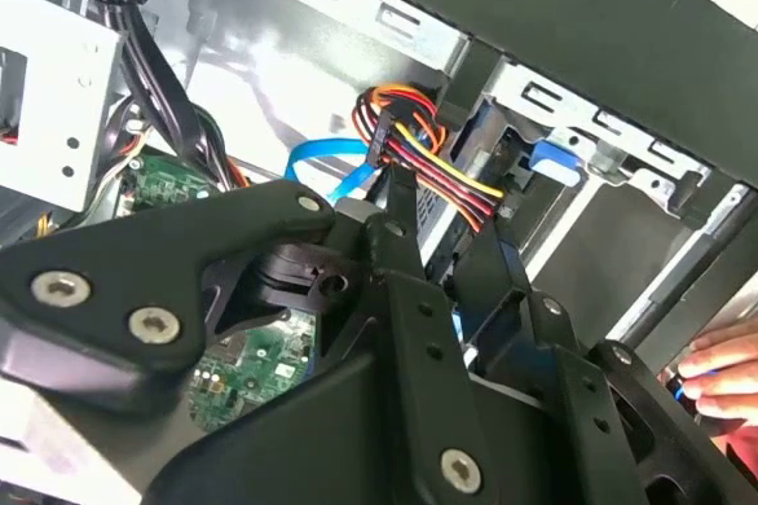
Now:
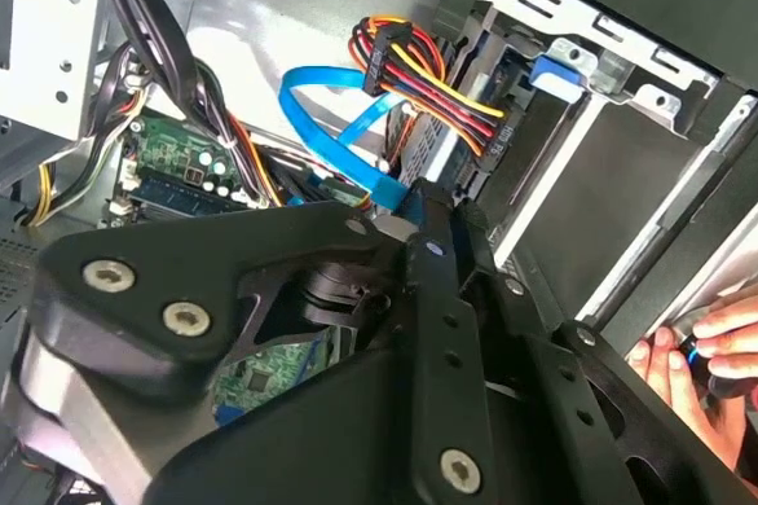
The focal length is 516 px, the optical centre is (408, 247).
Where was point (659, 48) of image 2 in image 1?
[655, 141]
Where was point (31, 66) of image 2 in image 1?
[38, 141]
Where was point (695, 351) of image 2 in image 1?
[681, 390]
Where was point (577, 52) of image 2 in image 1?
[576, 139]
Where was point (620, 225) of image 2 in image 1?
[612, 287]
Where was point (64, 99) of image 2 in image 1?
[70, 173]
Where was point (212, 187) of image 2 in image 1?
hidden
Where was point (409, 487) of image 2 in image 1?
on the gripper
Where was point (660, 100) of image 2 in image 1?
[655, 183]
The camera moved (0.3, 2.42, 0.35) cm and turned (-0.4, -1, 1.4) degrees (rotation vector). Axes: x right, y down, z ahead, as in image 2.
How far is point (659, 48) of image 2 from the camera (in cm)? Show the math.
In image 1: (655, 141)
Lens distortion: small
Without the rotation = (655, 141) rotated by (0.4, 1, -1.4) degrees = (664, 130)
Disparity in y = 130 - 48 = 82 px
Pixels from centre = 130 - 247 = -117 px
Depth = (focal length * move down - pixels from centre * move ahead) / disparity = (516 * 2.42 - (-117) * 0.35) / 82 = (1248.72 - (-40.95)) / 82 = 1289.67 / 82 = 15.7 cm
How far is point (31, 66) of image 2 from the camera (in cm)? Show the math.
In image 1: (38, 141)
Lens distortion: small
Without the rotation = (38, 141) rotated by (0.4, 1, -1.4) degrees = (48, 147)
Disparity in y = 147 - 66 = 81 px
Pixels from centre = 147 - 247 = -100 px
Depth = (focal length * move down - pixels from centre * move ahead) / disparity = (516 * 2.42 - (-100) * 0.35) / 81 = (1248.72 - (-35)) / 81 = 1283.72 / 81 = 15.8 cm
